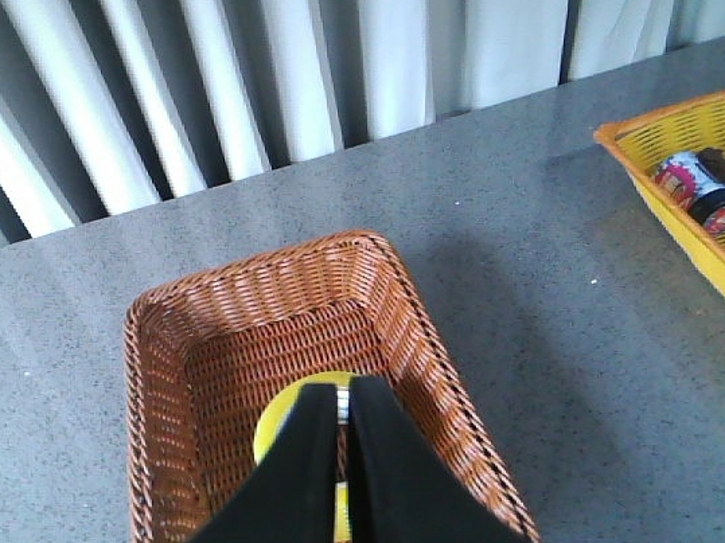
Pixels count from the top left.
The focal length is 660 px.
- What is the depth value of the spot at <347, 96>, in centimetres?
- The distance from the camera to the spot at <347, 96> is 79.3 cm.
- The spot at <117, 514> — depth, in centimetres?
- The distance from the camera to the spot at <117, 514> is 52.2 cm.
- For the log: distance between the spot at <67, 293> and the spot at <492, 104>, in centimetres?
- Going straight from the spot at <67, 293> to the spot at <492, 104> covers 55.1 cm.
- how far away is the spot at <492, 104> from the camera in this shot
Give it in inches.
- Looking through the camera, the spot at <492, 104> is about 33.1 in away.
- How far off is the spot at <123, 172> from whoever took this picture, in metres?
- The distance from the camera to the spot at <123, 172> is 0.752 m.
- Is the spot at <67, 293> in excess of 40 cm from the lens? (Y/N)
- Y
